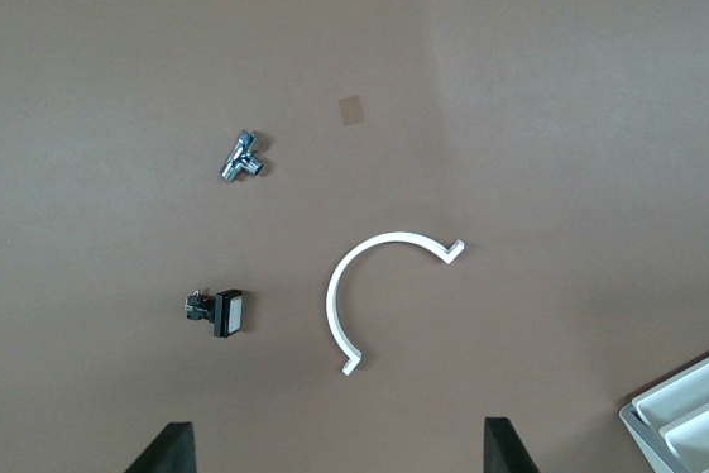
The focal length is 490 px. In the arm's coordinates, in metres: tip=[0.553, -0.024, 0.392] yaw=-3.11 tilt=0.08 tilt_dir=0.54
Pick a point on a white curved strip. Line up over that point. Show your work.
White curved strip: pixel (333, 296)
Going straight down, the gripper lands at: (388, 254)
Gap right in the picture ≈ -0.063 m
Gap up in the picture ≈ -0.044 m
Picture right, in the arm's axes = (cos(yaw), sin(yaw)) = (cos(-3.11), sin(-3.11)) = (-1.000, -0.032)
Picture up, in the arm's axes = (-sin(yaw), cos(yaw)) = (0.032, -1.000)
Move = gap right × picture right + gap up × picture up = -0.063 × (-1.000, -0.032) + (-0.044) × (0.032, -1.000) = (0.062, 0.046) m
Goal = tip + move = (0.553, -0.024) + (0.062, 0.046) = (0.615, 0.022) m
Distance to move = √(0.062² + 0.046²) = 0.077 m
Lined up before the move (within 0.02 m)? 0.077 ≥ 0.02, so no
